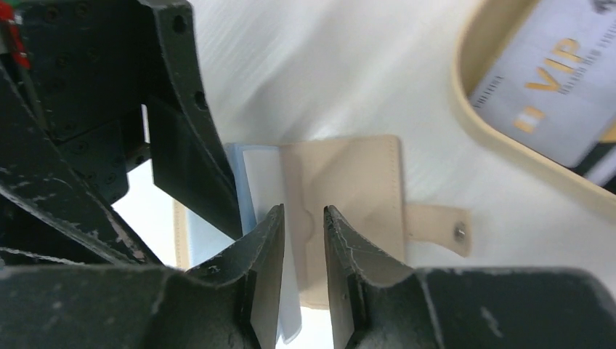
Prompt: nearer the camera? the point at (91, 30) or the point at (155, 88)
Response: point at (91, 30)

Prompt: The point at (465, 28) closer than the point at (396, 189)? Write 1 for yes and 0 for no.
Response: 1

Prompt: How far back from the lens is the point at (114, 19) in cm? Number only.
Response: 11.7

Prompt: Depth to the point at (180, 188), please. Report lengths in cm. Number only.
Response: 16.6

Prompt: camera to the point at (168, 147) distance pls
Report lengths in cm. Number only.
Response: 15.3

